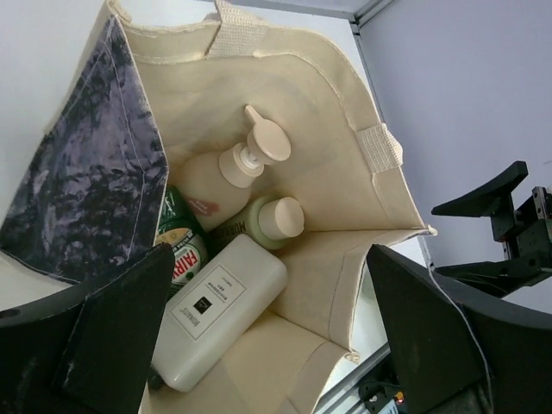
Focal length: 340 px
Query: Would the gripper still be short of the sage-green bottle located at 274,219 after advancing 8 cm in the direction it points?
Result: yes
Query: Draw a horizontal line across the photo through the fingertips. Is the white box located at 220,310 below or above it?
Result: below
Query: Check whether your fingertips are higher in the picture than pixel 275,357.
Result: yes
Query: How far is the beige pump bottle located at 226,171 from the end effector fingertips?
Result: 22.9 cm
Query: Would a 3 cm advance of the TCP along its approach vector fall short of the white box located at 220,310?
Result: yes
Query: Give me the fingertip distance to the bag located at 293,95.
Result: 20.3 cm
